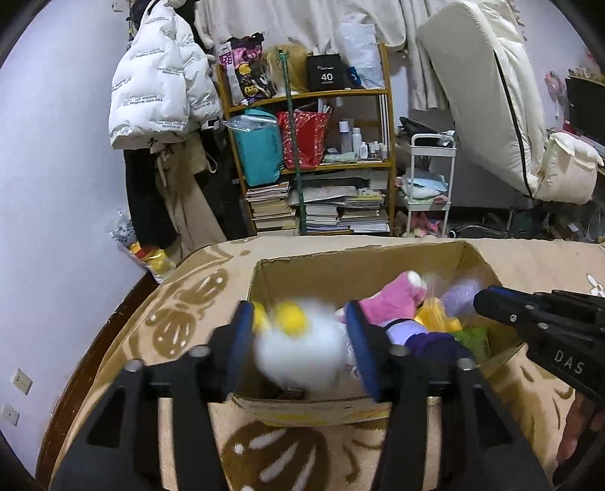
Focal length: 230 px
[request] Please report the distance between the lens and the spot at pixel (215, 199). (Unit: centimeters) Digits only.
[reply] 106.1
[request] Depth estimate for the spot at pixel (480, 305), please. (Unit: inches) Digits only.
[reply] 5.1
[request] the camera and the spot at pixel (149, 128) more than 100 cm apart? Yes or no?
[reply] no
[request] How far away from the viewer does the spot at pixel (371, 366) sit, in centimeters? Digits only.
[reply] 7.4
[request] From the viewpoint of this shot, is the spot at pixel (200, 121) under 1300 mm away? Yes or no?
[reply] yes
